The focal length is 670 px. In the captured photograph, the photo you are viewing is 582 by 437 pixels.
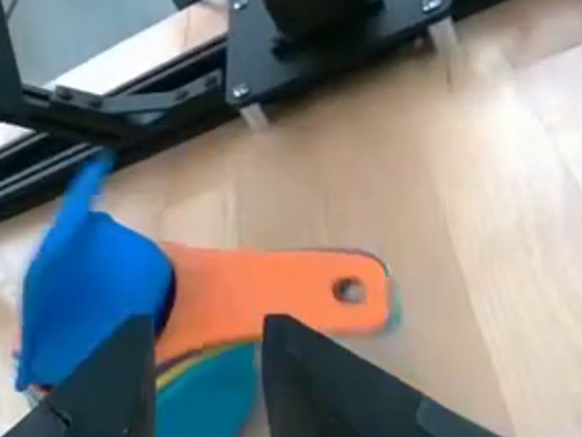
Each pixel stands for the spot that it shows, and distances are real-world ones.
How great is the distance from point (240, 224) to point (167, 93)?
0.394ft

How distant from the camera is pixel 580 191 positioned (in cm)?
26.9

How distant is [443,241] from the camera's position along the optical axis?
280mm

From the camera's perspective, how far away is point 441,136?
0.32 meters

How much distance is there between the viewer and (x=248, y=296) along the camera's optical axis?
8.54 inches

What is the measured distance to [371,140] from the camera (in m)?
0.34

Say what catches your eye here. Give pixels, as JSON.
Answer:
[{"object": "stacked cups", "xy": [91, 290]}]

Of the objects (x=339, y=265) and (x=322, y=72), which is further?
(x=322, y=72)

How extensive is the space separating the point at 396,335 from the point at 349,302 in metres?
0.05

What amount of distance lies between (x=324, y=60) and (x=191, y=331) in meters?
0.20

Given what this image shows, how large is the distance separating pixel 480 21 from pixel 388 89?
57 mm

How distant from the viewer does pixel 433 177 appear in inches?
12.05

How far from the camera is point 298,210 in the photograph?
32.8 cm

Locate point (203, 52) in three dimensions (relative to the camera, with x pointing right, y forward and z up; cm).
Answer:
(-5.9, 44.1, 11.1)

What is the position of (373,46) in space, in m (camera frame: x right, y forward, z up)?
(0.040, 0.357, 0.089)

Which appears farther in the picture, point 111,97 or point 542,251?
point 111,97

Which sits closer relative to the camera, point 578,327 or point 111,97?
point 578,327

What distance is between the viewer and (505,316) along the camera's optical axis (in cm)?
24.7
